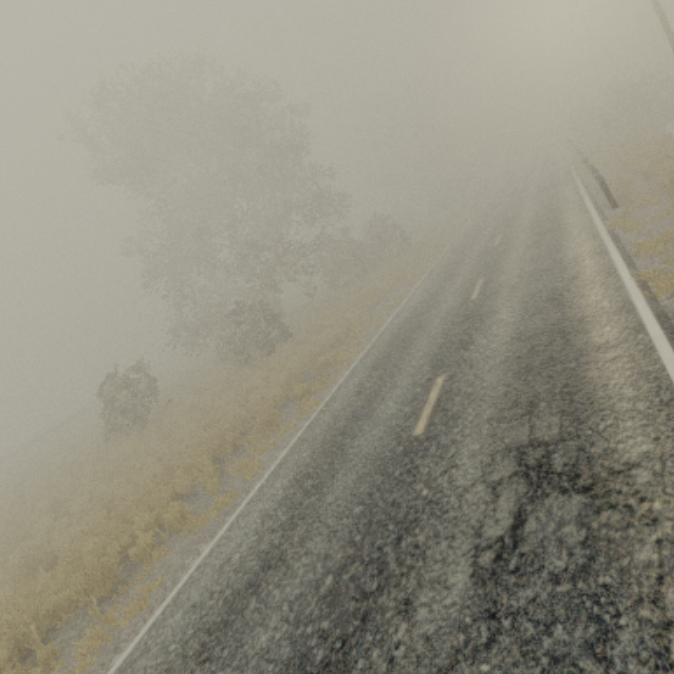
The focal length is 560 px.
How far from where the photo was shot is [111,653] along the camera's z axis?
8.43 meters

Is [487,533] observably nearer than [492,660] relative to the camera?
No

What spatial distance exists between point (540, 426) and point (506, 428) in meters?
0.49

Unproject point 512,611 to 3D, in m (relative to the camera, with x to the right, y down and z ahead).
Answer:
(1.40, 2.17, 4.97)

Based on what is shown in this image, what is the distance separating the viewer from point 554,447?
6875 mm

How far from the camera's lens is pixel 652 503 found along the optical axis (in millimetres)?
5332

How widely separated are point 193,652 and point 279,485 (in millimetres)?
3663

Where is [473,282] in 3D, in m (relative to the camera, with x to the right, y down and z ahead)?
(4.24, -1.78, 17.57)

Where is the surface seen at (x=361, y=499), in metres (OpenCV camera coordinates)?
(0.32, 2.15, 8.08)

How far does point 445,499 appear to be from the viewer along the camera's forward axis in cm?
698

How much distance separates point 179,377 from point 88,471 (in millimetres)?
15866

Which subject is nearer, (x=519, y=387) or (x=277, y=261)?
(x=519, y=387)

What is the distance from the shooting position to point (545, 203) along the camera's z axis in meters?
26.0

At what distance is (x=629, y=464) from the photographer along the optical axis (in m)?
5.95

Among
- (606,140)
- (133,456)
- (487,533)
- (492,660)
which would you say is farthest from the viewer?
(606,140)

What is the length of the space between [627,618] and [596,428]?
9.03 ft

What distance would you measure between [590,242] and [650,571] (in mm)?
12159

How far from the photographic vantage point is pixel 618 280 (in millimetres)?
11218

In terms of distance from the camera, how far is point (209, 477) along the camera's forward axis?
13.2 metres

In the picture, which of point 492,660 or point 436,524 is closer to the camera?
point 492,660

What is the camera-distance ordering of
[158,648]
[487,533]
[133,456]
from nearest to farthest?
[487,533] → [158,648] → [133,456]

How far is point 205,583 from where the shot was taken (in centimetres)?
839
